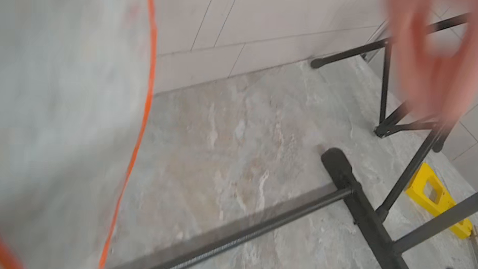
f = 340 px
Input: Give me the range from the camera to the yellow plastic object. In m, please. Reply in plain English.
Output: From the lens, the yellow plastic object is about 0.631 m away.
